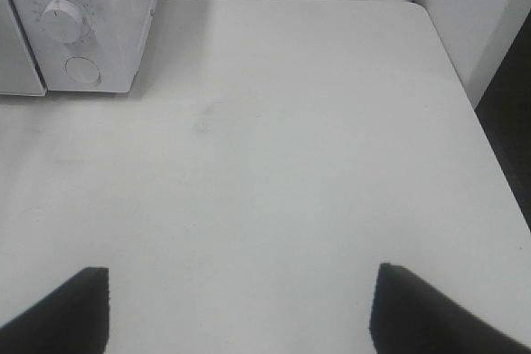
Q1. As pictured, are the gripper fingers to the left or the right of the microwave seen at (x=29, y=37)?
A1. right

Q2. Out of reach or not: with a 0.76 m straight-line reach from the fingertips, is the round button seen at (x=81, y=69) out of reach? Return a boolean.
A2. False

